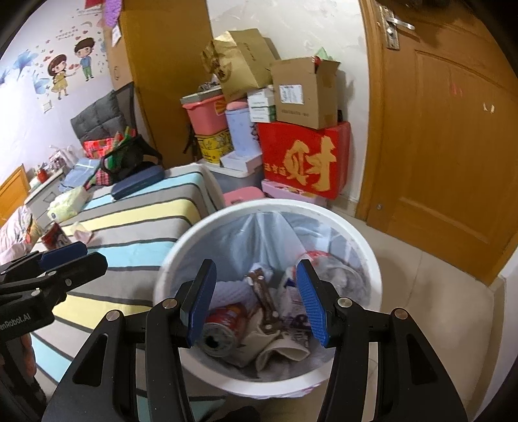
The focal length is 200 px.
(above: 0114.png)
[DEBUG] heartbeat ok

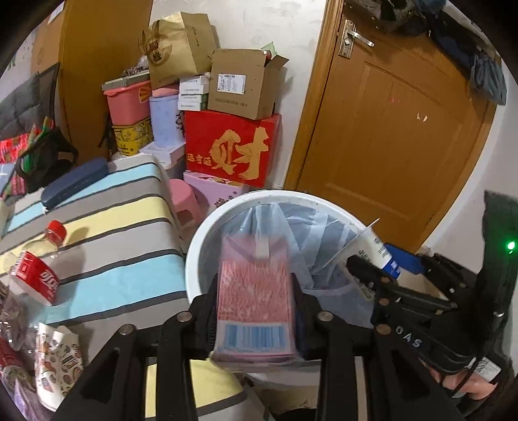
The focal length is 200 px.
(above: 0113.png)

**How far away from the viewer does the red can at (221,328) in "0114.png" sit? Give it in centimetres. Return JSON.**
{"estimate_cm": 18.8}

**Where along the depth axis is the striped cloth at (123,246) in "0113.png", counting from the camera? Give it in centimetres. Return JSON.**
{"estimate_cm": 18.2}

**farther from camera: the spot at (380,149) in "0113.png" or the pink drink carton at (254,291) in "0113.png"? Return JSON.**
{"estimate": "spot at (380,149) in \"0113.png\""}

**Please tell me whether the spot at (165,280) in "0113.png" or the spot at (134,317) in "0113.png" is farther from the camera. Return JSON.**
{"estimate": "spot at (165,280) in \"0113.png\""}

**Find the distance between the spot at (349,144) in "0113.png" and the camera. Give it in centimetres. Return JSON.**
{"estimate_cm": 71.6}

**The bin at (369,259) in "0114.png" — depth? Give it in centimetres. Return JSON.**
{"estimate_cm": 17.8}

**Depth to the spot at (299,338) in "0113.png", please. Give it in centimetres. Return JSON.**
{"estimate_cm": 7.0}

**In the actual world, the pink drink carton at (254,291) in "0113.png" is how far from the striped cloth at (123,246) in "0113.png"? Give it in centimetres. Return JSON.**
{"estimate_cm": 17.6}

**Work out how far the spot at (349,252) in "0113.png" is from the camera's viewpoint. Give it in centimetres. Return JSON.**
{"estimate_cm": 16.5}

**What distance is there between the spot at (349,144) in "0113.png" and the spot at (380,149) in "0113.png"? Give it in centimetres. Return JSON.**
{"estimate_cm": 14.0}

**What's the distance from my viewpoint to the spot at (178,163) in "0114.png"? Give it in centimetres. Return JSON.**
{"estimate_cm": 112.5}

